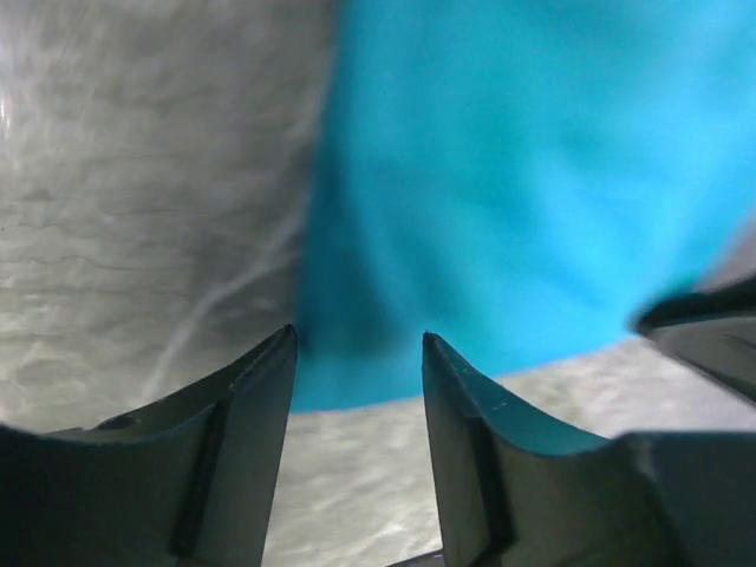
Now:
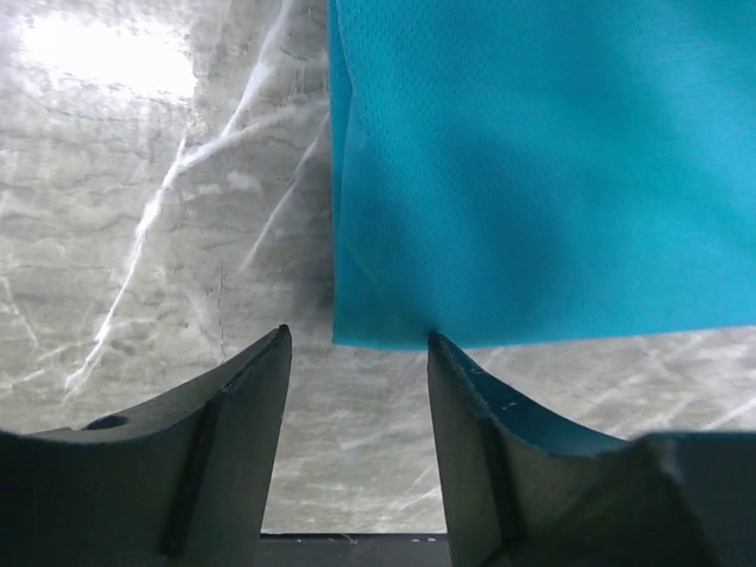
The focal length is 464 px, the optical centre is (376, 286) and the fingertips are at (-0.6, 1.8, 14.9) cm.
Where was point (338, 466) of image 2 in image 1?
[309, 528]
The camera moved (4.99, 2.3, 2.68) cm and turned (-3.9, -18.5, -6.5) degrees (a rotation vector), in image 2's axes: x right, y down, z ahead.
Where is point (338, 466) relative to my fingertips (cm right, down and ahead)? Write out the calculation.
Same point in image 1: (309, 528)
Lens distortion: small
Corrected for the turn = (309, 528) rotated by (3.9, 18.5, 6.5) degrees = (435, 488)
Disparity in x = 435 - 338 = 97 px
Pixels from centre = 435 - 376 = 59 px
Depth = (focal length · move right - pixels from centre · move ahead) / disparity = (464 · 4.99 - 59 · 2.68) / 97 = (2315.36 - 158.12) / 97 = 2157.24 / 97 = 22.2 cm
Right of the camera = (x - centre x) · depth / focal length = (338 - 376) · 22.2 / 464 = -1.8 cm
Down from the camera = (y - centre y) · depth / focal length = (466 - 286) · 22.2 / 464 = 8.6 cm
From the fingertips = (right, down, depth) - fingertips = (-1.8, 8.6, 22.2) - (-0.6, 1.8, 14.9) = (-1.2, 6.8, 7.3) cm
Is that point where the fingertips would close? no
